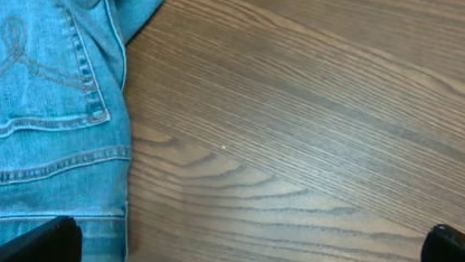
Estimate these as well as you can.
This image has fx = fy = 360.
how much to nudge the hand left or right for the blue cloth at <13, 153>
Left by 7.6 in
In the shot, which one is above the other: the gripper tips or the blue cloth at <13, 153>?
The blue cloth at <13, 153>
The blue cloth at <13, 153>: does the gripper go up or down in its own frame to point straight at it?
Down
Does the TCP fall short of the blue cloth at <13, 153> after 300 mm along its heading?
No
